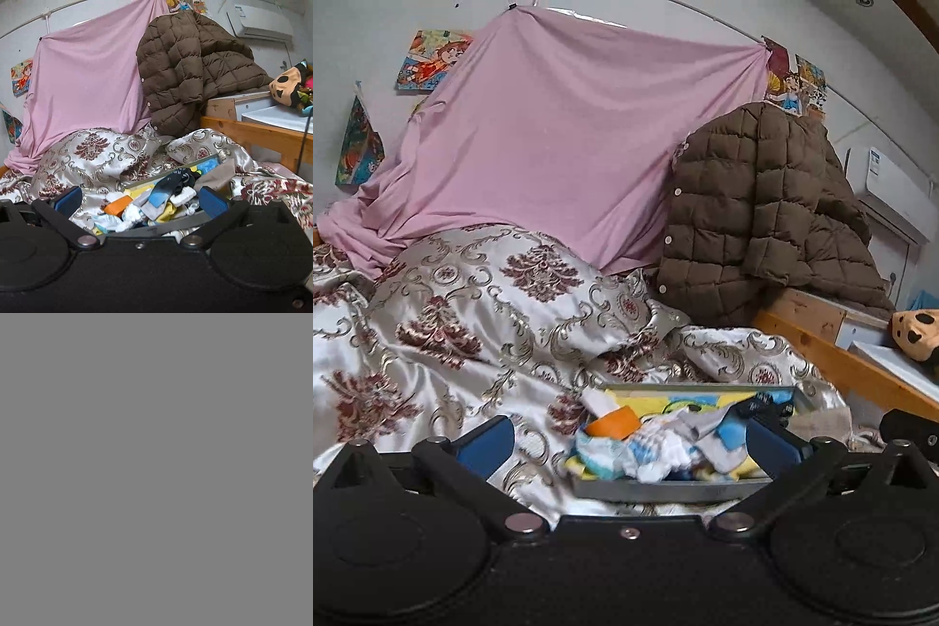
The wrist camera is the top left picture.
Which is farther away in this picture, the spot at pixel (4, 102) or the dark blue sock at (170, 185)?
spot at pixel (4, 102)

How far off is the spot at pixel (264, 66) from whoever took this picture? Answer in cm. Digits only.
135.8

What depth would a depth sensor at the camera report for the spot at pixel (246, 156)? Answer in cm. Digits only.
47.5

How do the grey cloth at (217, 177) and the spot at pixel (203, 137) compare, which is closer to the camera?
grey cloth at (217, 177)

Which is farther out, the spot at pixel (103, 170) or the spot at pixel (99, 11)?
spot at pixel (99, 11)

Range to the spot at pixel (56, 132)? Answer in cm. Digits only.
99.3

